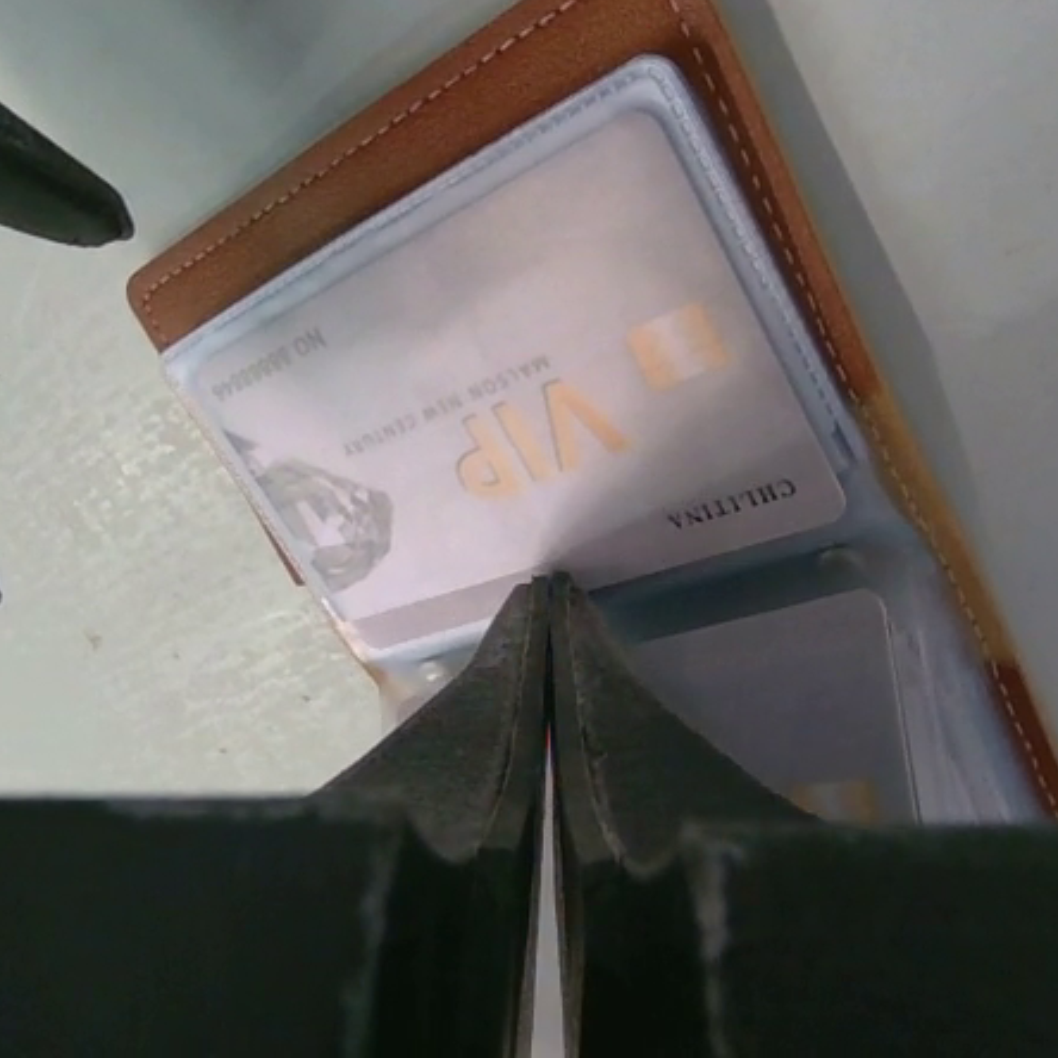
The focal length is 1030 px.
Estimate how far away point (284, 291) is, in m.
0.141
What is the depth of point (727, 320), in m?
0.117
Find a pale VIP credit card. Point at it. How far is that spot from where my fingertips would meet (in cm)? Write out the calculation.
Where the fingertips would meet: pixel (548, 603), depth ≈ 14.9 cm
Pale VIP credit card: pixel (511, 413), depth ≈ 13.5 cm
Ahead = object depth - fingertip depth = 13.5 - 14.9 = -1.4 cm
Right of the fingertips ≈ -0.5 cm
Down from the fingertips ≈ -2.6 cm
Total distance = sqrt(ahead^2 + right^2 + down^2) = sqrt((-1.4)^2 + (-0.5)^2 + (-2.6)^2) = 3.0 cm
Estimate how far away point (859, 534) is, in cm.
12.5
